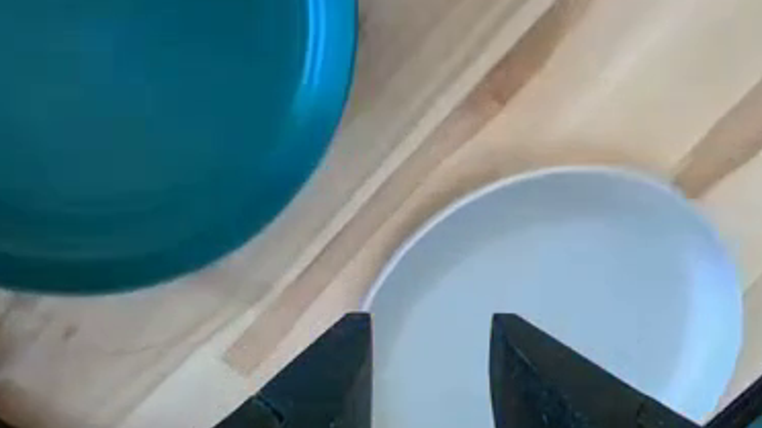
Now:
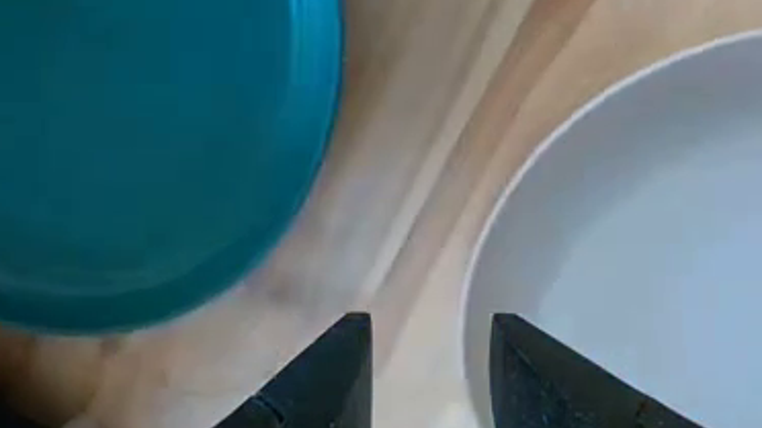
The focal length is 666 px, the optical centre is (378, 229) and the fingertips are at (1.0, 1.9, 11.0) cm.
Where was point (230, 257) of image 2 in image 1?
[197, 249]
